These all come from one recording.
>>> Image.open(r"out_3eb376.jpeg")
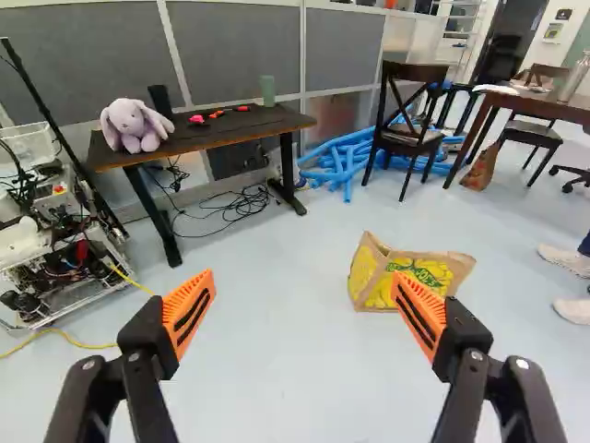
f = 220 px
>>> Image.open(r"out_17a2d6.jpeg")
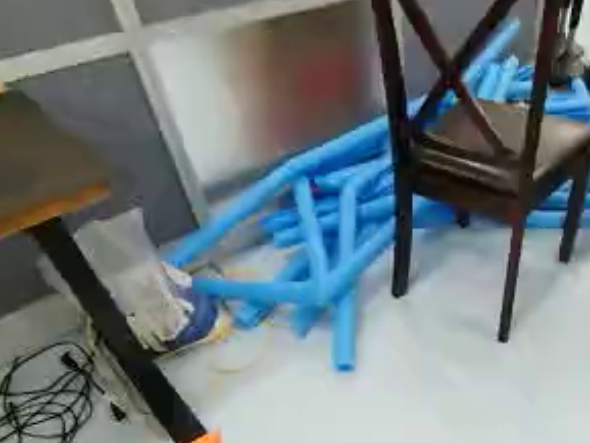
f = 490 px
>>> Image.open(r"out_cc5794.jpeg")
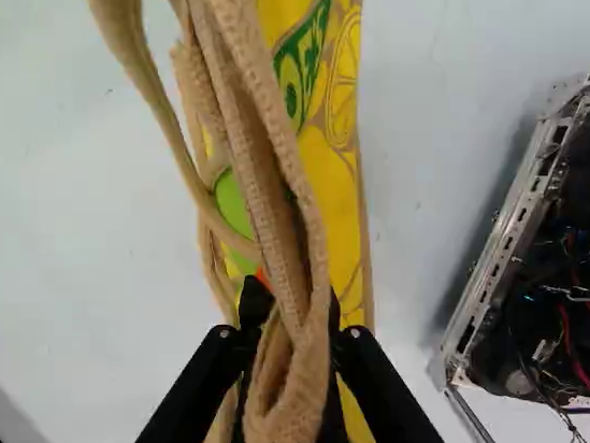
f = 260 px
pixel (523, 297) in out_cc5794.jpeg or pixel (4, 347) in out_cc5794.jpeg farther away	pixel (4, 347) in out_cc5794.jpeg
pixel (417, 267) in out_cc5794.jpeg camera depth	0.52 metres
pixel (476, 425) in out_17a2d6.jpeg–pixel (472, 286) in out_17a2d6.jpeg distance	0.51 metres
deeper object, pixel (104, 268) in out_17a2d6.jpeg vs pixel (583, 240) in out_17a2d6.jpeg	pixel (583, 240) in out_17a2d6.jpeg
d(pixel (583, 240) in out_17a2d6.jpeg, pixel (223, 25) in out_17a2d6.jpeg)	1.26 metres
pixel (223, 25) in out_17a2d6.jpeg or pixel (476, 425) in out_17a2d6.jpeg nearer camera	pixel (476, 425) in out_17a2d6.jpeg
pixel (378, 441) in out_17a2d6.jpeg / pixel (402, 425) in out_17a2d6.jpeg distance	0.07 metres
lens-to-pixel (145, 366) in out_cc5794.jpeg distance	0.55 metres
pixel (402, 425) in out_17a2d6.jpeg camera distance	1.06 metres
